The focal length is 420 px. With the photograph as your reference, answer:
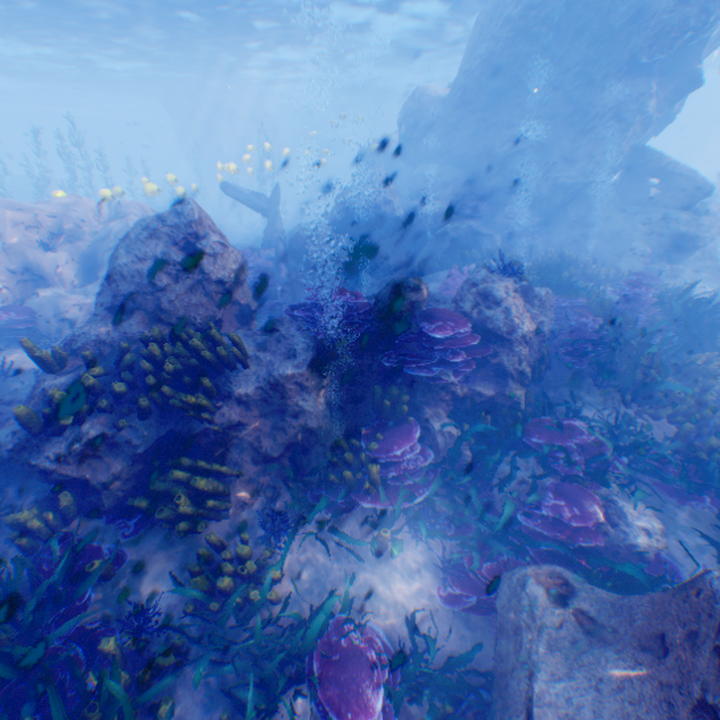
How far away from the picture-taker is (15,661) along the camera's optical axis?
4.80 m

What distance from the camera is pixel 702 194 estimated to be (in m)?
15.2

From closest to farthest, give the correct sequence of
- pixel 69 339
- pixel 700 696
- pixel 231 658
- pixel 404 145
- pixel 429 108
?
pixel 700 696 < pixel 231 658 < pixel 69 339 < pixel 429 108 < pixel 404 145

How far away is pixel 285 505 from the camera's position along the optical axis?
6174 millimetres

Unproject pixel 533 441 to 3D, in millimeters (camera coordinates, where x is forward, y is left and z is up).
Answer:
(6990, -2837, -1303)

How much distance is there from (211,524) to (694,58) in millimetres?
21036

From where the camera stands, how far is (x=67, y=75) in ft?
121

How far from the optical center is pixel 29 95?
4729cm

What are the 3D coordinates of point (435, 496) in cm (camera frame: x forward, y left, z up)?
(697, -123, -219)

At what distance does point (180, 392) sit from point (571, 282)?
978 centimetres

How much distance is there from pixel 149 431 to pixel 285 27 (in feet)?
93.1

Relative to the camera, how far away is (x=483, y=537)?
6295 mm

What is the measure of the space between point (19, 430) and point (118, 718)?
11.7 feet

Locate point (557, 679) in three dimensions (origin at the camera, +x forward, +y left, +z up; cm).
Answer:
(426, -191, -308)

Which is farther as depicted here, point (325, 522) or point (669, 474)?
point (669, 474)

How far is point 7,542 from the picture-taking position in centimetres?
593

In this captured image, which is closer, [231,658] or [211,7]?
[231,658]

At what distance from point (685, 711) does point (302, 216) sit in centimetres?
4216

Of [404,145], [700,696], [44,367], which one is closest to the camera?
[700,696]

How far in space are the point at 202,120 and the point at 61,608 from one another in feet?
158

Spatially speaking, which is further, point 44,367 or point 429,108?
point 429,108

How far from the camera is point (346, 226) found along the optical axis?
19.8 m

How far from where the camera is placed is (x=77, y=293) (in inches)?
447
